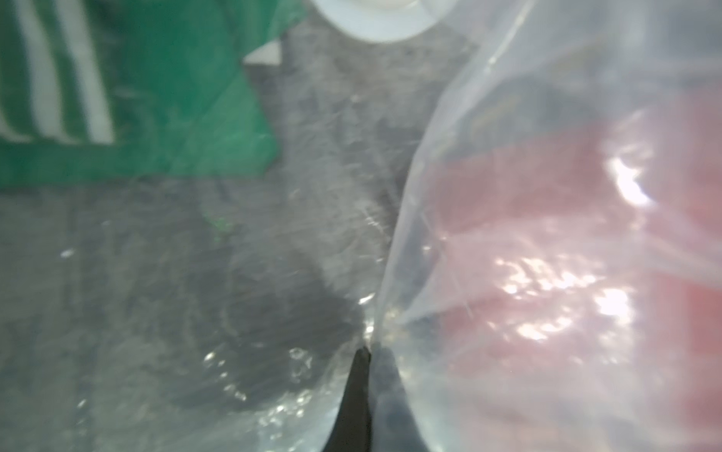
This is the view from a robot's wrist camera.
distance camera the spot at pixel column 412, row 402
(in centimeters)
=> around 10.8 centimeters
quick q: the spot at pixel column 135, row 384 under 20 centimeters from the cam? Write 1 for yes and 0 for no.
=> 1
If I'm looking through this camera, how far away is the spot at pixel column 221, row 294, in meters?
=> around 0.093 meters
